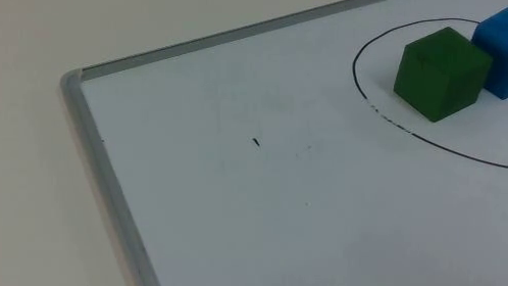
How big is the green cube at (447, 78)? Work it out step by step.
True span ~ 7.7 cm
Endpoints: (405, 47), (475, 99)
Span in the image = sqrt((475 - 405)**2 + (99 - 47)**2) = 87 px
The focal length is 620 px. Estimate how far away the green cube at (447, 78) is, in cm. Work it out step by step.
Depth = focal length * true span / span in the image = 620 * 7.7 / 87 = 54.9 cm
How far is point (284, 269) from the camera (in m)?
0.443
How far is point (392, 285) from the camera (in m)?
0.432
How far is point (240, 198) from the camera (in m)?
0.487
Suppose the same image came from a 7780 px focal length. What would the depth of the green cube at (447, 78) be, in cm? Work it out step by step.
Depth = focal length * true span / span in the image = 7780 * 7.7 / 87 = 688.6 cm
